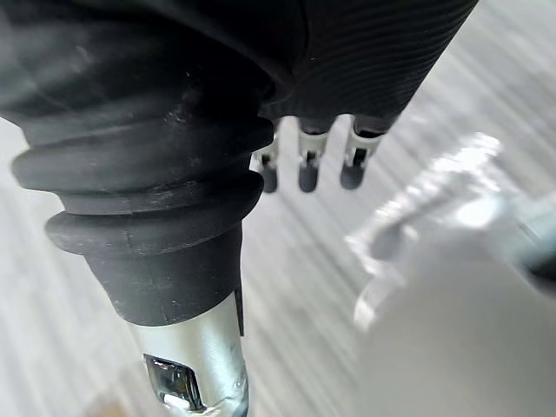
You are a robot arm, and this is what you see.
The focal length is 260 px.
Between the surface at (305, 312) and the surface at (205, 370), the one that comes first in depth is the surface at (205, 370).
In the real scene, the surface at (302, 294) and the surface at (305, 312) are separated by 4.6 centimeters, point to point.
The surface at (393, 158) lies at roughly 56.5 centimeters from the camera.
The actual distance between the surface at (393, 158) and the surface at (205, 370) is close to 58.1 centimeters.
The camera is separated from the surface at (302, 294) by 66.2 centimeters.
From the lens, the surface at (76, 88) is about 5.0 centimeters away.
